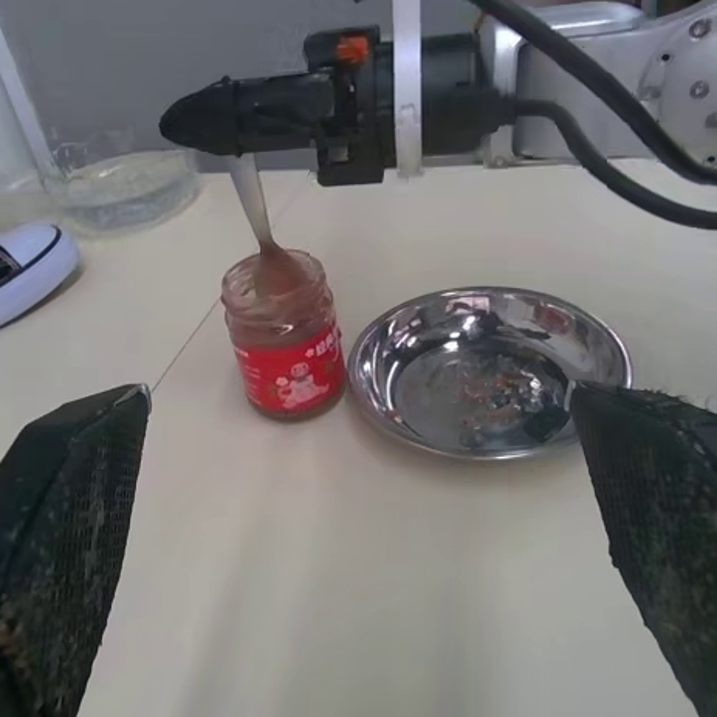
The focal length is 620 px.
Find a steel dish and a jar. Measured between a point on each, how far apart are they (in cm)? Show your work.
Steel dish: at (490, 369), depth ≈ 34.7 cm
Jar: at (284, 333), depth ≈ 32.2 cm
Difference in the image plane ≈ 11.7 cm
Depth difference = 34.7 − 32.2 = 2.5 cm
Straight-line distance = √(difference in the image plane² + depth difference²) = √(11.7² + 2.5²) = 12.0 cm
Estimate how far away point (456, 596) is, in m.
0.248
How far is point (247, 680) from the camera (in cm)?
23.6
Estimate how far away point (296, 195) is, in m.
0.628
